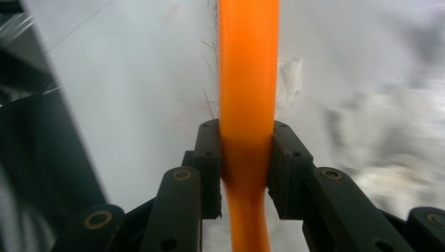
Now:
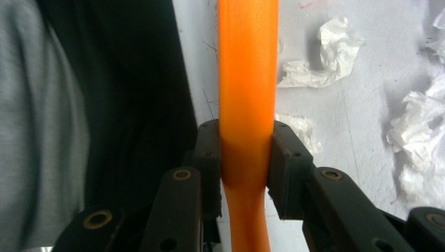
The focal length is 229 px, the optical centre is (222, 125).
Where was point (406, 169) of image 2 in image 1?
out of view
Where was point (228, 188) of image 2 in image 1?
on the gripper
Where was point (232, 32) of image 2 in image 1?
moved
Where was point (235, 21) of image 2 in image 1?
moved
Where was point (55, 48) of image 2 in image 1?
[31, 220]
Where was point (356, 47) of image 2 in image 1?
hidden
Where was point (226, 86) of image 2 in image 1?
moved
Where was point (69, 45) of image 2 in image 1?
[43, 212]
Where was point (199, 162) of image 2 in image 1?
on the gripper
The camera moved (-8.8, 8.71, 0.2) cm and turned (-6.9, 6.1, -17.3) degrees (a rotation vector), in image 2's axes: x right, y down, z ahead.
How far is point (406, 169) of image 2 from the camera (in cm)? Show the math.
Same point in image 1: out of view, so can't triangulate
Depth by eye ≈ 15.8 cm
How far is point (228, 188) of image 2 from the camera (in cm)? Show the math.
Same point in image 1: it moves with the camera, so can't triangulate
Depth by eye ≈ 9.6 cm
